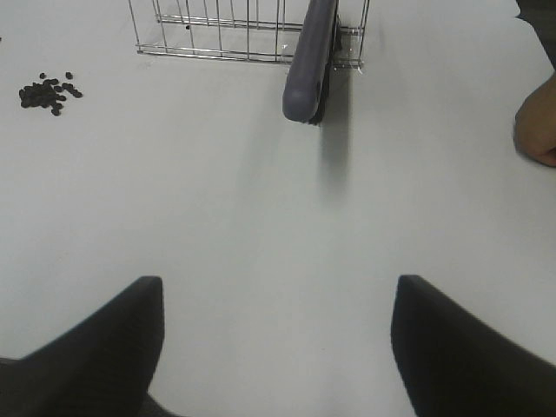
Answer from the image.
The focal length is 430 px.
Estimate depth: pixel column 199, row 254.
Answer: Maybe 38.4 centimetres.
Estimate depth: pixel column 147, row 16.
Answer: Maybe 62.8 centimetres.
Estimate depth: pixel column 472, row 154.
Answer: Maybe 46.5 centimetres.
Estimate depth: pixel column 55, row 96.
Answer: Maybe 51.0 centimetres.
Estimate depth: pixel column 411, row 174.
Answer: Maybe 44.7 centimetres.
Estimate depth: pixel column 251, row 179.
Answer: Maybe 43.9 centimetres.
